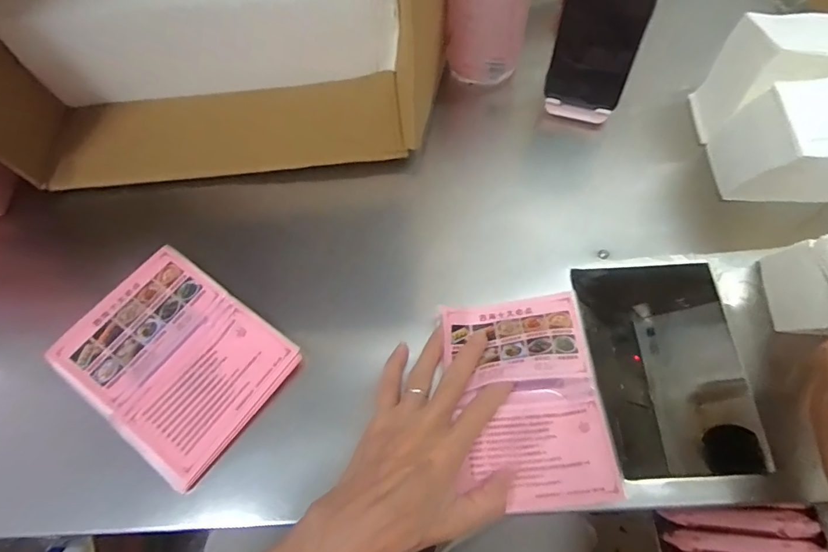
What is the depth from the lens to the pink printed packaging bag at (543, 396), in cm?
35.6
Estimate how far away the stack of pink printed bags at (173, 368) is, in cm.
36.5
